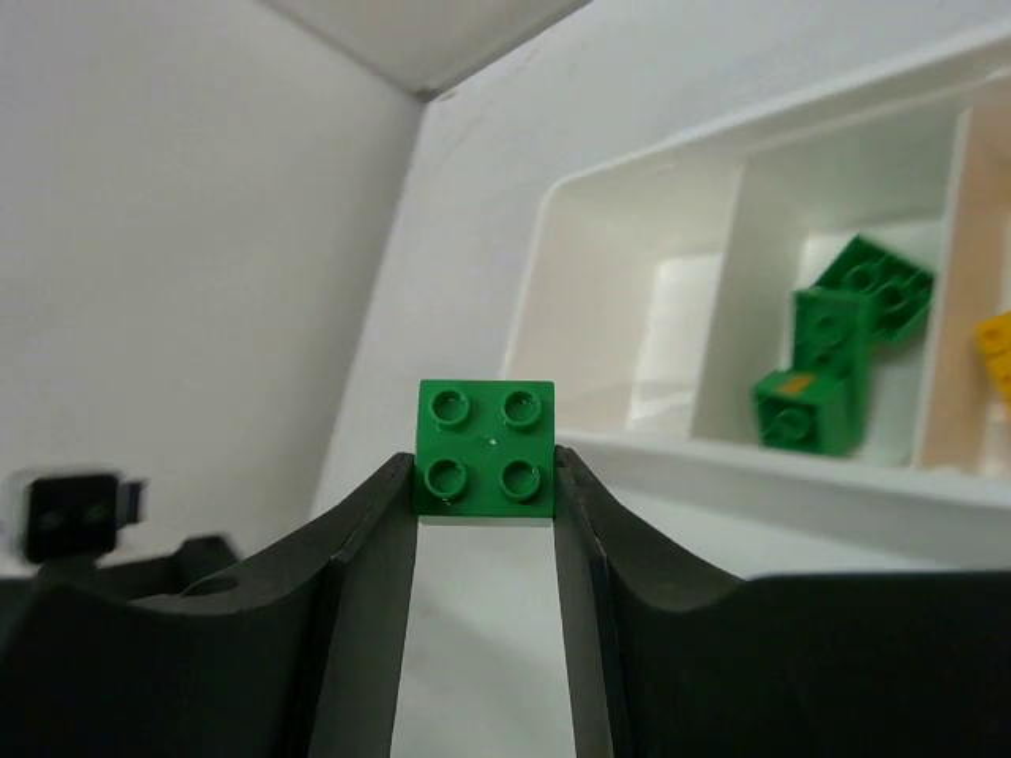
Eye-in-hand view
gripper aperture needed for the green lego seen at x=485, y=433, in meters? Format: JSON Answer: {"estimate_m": 0.031}
